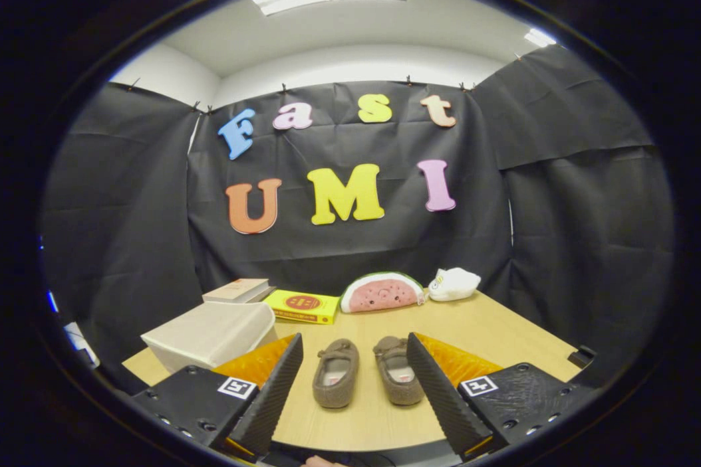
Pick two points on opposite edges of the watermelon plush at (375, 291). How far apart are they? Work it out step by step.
Actual size ≈ 28.4 cm
Edge pixels: (342, 295), (421, 286)
Size in pixels = √((421 − 342)² + (295 − 286)²) = 80 px
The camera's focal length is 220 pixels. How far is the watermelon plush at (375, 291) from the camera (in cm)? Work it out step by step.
Depth = focal length × actual size / size in pixels = 220 × 28.4 / 80 = 78.1 cm
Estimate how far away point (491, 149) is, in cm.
103.8
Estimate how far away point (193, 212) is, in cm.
101.4
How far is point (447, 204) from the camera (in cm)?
104.2
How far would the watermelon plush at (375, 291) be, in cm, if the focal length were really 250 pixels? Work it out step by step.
Depth = focal length × actual size / size in pixels = 250 × 28.4 / 80 = 88.8 cm
